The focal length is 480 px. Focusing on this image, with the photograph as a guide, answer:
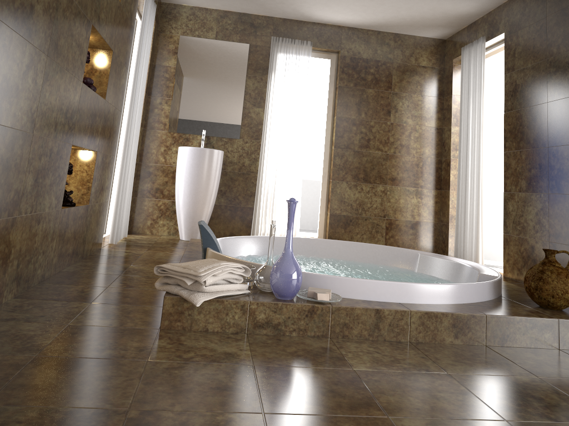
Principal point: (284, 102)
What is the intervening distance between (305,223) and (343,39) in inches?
136

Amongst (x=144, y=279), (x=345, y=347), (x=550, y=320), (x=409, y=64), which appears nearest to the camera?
(x=345, y=347)

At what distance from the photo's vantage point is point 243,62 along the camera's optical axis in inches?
210

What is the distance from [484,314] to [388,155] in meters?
3.41

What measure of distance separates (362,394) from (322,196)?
394 cm

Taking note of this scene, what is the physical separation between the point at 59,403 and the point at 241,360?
23.2 inches

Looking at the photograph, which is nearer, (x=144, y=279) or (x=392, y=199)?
(x=144, y=279)

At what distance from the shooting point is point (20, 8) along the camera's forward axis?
185cm

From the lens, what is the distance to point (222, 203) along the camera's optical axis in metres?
5.06

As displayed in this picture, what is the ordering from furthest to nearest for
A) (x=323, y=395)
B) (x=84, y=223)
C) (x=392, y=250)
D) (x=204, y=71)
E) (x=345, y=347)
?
(x=204, y=71)
(x=392, y=250)
(x=84, y=223)
(x=345, y=347)
(x=323, y=395)

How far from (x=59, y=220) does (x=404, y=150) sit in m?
3.83

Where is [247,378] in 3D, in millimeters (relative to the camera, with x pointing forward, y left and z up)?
(1441, 111, -829)

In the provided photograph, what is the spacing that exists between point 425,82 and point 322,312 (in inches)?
162

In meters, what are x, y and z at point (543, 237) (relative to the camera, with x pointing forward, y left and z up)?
(3.67, -1.98, -1.03)

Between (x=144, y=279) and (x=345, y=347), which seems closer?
(x=345, y=347)

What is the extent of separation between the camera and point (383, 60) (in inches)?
220

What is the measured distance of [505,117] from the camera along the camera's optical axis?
4340mm

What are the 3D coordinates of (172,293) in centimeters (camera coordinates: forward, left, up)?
(189, 44, -75)

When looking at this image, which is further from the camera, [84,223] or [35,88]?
[84,223]

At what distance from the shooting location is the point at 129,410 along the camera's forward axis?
1.18 m

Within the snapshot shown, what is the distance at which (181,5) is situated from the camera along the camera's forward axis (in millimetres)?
5361

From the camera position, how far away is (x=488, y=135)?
524 cm

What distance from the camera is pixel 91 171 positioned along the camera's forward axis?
3.24m
